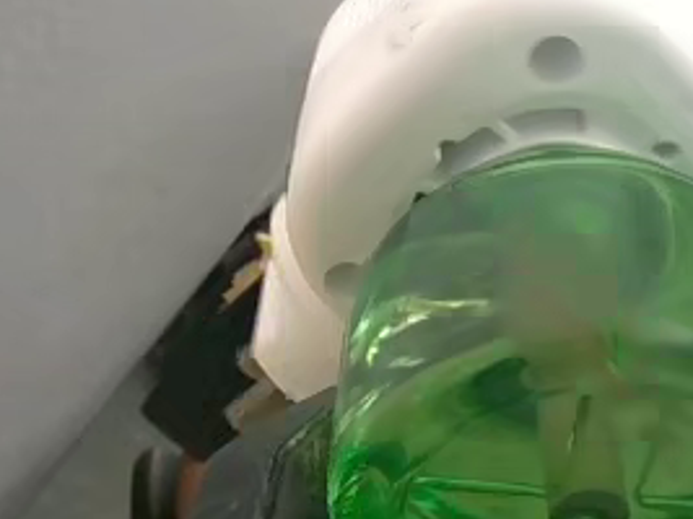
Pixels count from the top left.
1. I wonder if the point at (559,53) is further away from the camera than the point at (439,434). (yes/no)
yes
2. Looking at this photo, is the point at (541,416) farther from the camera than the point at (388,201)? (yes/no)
no
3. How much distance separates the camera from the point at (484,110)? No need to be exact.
11 cm
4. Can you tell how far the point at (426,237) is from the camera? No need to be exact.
10 cm
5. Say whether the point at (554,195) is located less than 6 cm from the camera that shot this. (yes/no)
no
